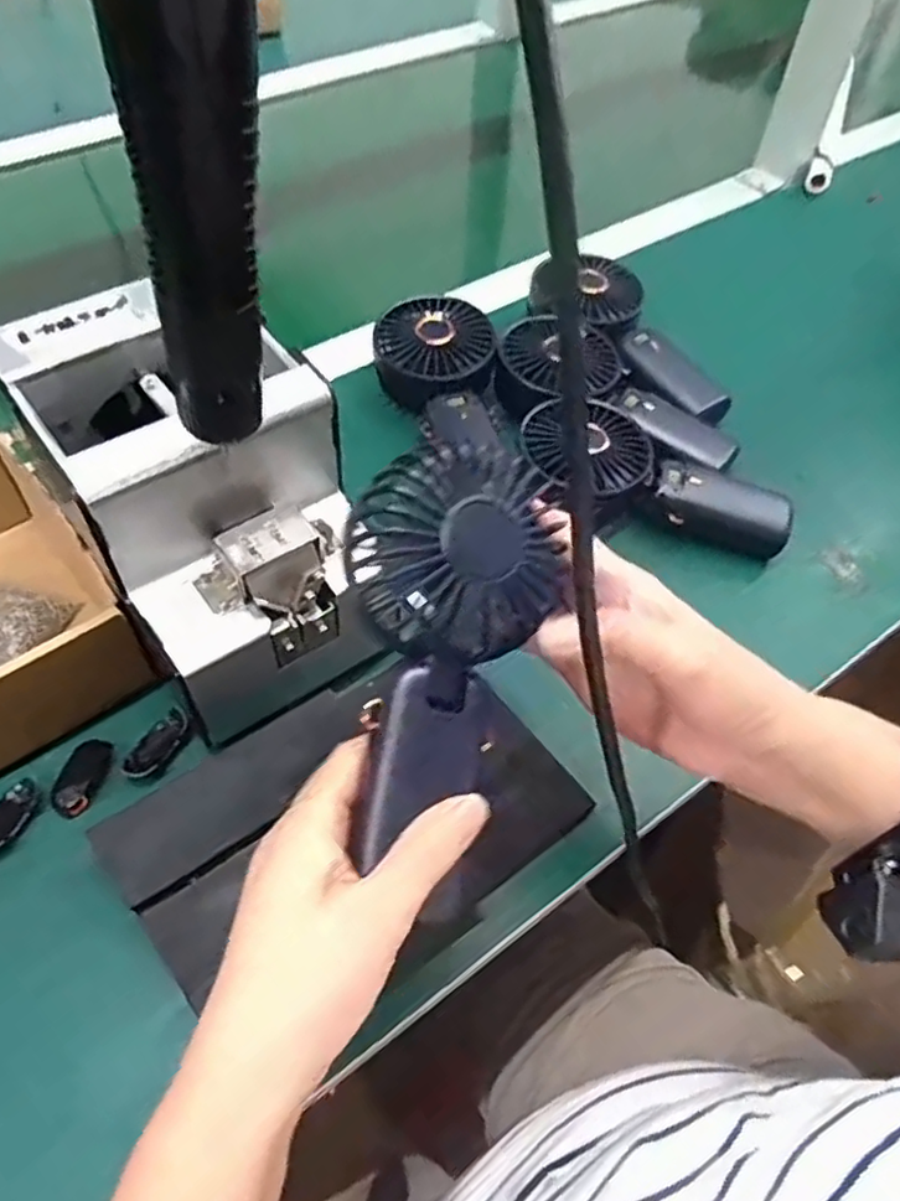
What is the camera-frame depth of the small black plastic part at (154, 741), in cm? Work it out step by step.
Edge pixels: (185, 713), (128, 779)
Actual span parallel to the image plane: about 4.6 cm
Apparent span = sqrt((185 - 128)^2 + (779 - 713)^2) = 87 px
Focal length: about 770 px
Distance = focal length * actual span / apparent span = 770 * 4.6 / 87 = 40.7 cm
